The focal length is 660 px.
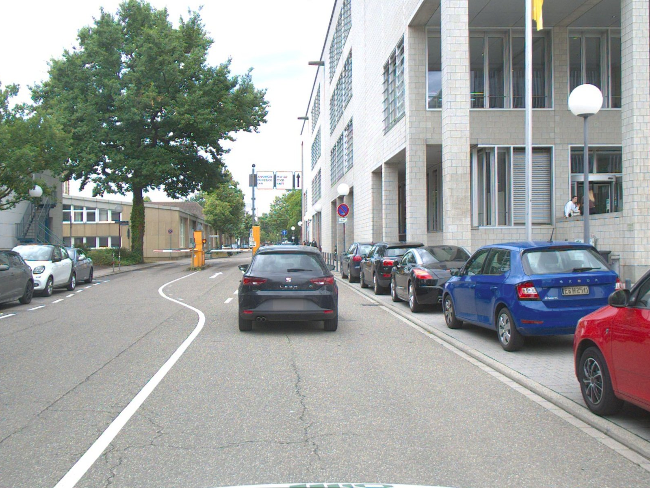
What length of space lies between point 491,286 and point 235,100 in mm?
38583

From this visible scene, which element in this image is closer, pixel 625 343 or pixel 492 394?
pixel 625 343

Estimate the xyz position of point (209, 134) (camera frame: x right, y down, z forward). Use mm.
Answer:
(-8097, -7286, 45716)

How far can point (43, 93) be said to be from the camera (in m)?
46.2

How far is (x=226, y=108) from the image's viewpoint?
43.2 meters

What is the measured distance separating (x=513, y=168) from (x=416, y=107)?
432 centimetres

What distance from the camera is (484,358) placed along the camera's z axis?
8876 mm

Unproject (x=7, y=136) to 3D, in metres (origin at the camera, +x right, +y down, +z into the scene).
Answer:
(-13.23, -4.25, 26.99)

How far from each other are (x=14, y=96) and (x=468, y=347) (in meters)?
25.9

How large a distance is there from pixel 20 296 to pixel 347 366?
11.8 m

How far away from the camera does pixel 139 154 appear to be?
145 feet

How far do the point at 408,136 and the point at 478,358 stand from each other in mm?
16530

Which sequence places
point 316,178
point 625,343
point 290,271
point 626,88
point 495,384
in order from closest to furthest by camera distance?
point 625,343, point 495,384, point 290,271, point 626,88, point 316,178

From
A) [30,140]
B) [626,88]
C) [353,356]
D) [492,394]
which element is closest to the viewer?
[492,394]

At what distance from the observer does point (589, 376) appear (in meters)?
6.20

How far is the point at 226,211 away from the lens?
77.1 meters

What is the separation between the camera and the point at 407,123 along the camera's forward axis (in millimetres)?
24848

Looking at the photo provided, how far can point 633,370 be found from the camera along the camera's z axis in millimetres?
5354

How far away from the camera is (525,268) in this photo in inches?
358

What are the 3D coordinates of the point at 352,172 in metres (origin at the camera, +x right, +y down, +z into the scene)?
(1.76, -4.33, 41.71)

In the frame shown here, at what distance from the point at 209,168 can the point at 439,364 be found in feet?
143

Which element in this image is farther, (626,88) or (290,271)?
(626,88)

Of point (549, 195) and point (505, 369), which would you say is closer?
point (505, 369)
